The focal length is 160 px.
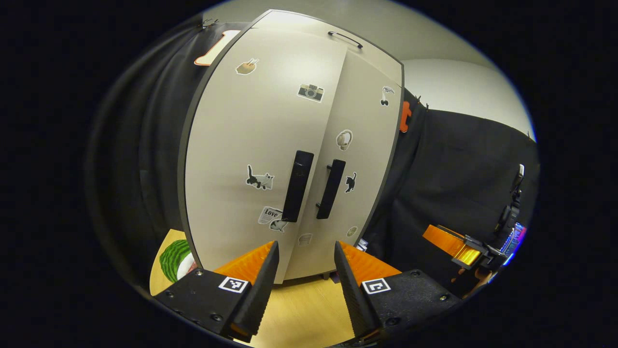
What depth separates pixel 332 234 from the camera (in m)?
0.496

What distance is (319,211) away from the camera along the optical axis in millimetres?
425

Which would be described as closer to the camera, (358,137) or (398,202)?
(358,137)

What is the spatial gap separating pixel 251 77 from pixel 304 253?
1.924 feet

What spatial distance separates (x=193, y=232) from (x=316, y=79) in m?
0.502

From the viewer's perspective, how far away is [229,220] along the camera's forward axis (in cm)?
30.7

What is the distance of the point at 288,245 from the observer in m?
0.396

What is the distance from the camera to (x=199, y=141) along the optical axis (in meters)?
0.236

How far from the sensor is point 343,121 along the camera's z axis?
1.187 ft

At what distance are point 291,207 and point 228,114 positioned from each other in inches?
10.39

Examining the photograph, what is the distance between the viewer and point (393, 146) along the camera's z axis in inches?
18.62

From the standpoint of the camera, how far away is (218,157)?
0.859 feet

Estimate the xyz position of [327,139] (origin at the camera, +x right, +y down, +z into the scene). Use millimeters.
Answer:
(43, -100, 362)

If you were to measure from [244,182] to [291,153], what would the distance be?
11.9 cm

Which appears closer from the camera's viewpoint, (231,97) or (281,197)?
(231,97)

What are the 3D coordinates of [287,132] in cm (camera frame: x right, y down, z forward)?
(-4.3, -10.1, 30.0)

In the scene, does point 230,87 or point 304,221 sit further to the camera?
point 304,221

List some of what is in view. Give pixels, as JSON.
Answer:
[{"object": "green-and-white striped mat", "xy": [175, 260]}, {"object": "black cloth wall", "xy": [458, 169]}, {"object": "pale wooden floor", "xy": [304, 309]}]
